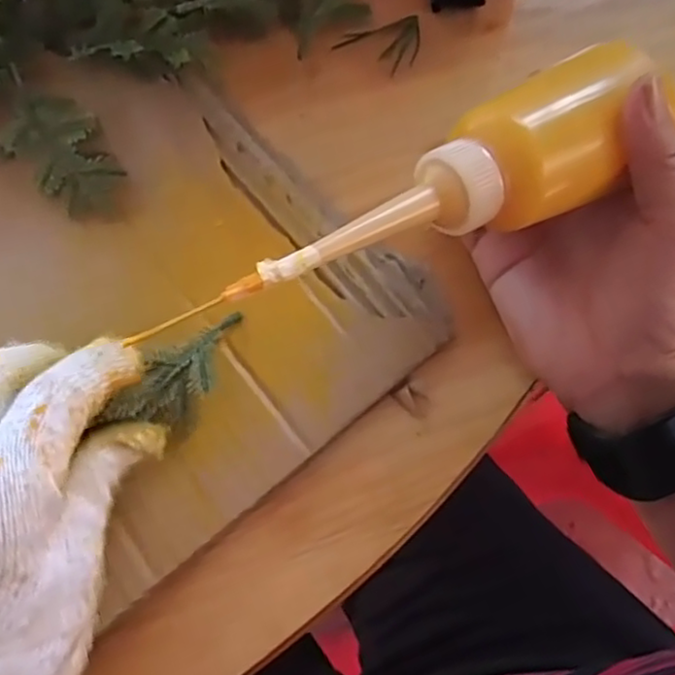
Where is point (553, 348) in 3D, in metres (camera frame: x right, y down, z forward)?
(0.087, 0.004, 0.267)

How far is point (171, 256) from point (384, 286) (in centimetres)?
10.1

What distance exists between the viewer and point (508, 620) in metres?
0.424

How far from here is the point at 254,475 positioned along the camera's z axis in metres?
0.279

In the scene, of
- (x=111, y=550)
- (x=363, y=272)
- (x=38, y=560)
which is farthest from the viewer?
(x=363, y=272)

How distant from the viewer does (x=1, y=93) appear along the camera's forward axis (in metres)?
0.325

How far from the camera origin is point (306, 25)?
342mm

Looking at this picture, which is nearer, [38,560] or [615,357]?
[38,560]

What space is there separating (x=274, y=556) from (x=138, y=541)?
0.053 m

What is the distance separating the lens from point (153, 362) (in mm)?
278

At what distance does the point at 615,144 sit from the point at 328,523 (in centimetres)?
18.1

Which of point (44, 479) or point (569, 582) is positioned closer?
point (44, 479)

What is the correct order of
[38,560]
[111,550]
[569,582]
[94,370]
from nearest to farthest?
[38,560] < [94,370] < [111,550] < [569,582]

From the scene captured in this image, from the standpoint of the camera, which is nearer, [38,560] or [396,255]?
[38,560]

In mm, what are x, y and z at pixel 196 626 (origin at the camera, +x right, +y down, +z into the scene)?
(-55, 113, 273)

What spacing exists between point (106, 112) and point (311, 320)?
0.155 meters

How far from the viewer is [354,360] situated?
0.955 ft

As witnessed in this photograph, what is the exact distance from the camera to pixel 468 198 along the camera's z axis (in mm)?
211

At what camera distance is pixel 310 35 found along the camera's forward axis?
0.343 metres

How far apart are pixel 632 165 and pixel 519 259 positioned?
0.208ft

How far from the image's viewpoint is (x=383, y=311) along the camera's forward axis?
0.299 metres

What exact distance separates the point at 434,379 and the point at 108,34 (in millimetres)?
232

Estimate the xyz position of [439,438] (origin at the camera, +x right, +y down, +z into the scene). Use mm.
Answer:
(43, 42, 285)
